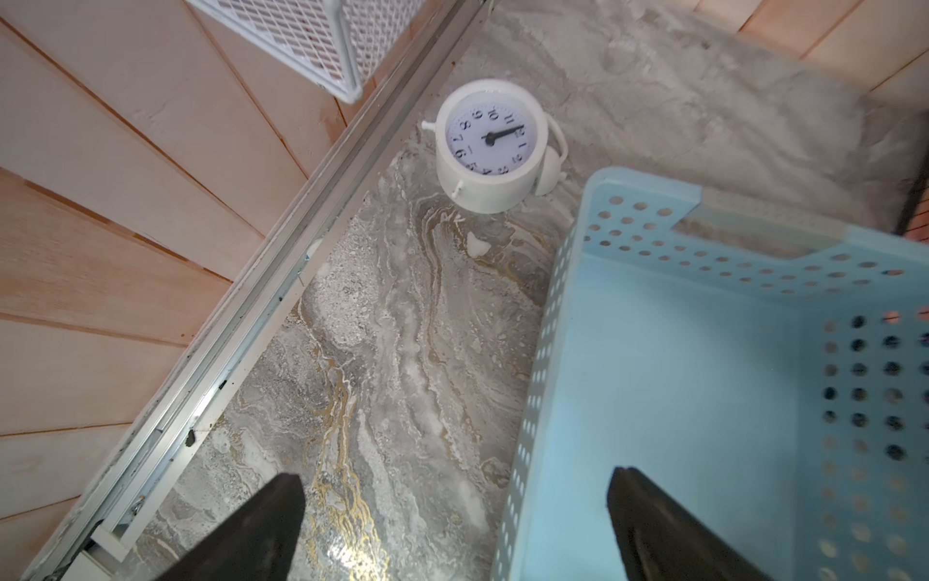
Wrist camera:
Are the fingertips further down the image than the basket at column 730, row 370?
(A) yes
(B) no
A
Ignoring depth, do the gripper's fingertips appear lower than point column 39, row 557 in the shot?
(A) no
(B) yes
A
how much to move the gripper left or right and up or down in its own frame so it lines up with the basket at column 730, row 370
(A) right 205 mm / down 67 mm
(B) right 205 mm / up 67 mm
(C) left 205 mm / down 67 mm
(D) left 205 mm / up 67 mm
A
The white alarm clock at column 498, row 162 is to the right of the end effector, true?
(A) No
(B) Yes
B
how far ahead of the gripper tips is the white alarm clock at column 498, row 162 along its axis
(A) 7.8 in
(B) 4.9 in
A
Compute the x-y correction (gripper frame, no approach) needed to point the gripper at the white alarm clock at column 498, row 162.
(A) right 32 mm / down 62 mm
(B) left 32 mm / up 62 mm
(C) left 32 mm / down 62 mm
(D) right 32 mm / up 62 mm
D
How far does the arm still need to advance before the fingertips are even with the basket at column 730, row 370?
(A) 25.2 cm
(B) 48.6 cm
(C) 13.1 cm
C
